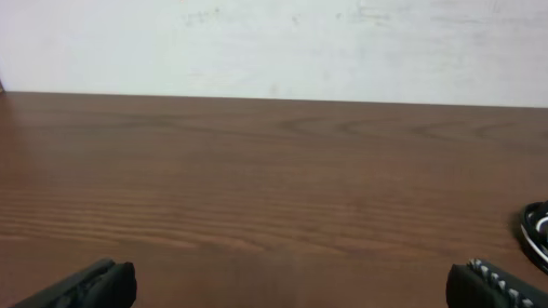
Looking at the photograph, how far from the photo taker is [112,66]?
0.621 metres

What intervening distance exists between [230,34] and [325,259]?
40.6 cm

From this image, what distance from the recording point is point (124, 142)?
49.8 cm

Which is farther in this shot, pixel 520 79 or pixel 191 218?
pixel 520 79

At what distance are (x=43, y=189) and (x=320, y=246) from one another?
1.033 feet

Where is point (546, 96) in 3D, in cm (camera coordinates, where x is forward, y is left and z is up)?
(57.4, -47.0, 9.9)

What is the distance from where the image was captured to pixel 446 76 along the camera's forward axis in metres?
0.572

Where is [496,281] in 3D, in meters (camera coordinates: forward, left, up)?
(0.078, -0.052, -0.030)

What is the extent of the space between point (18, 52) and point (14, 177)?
1.018ft

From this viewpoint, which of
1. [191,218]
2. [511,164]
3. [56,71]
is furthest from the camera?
[56,71]

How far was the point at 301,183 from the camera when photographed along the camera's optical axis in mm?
409

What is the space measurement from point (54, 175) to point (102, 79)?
262 millimetres

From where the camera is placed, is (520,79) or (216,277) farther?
(520,79)

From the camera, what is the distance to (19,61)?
63.1cm

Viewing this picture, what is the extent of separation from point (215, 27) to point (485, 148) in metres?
0.445

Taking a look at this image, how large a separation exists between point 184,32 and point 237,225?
1.207ft

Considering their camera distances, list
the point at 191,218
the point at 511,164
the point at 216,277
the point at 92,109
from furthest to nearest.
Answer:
1. the point at 92,109
2. the point at 511,164
3. the point at 191,218
4. the point at 216,277

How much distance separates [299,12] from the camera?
544 millimetres

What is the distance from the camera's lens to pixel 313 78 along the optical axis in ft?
1.958

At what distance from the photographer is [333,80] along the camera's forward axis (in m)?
0.595

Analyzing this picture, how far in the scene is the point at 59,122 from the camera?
1.803 feet

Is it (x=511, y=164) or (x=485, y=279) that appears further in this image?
(x=511, y=164)

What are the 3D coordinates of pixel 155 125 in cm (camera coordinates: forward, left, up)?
(53.9, 17.8, 4.2)
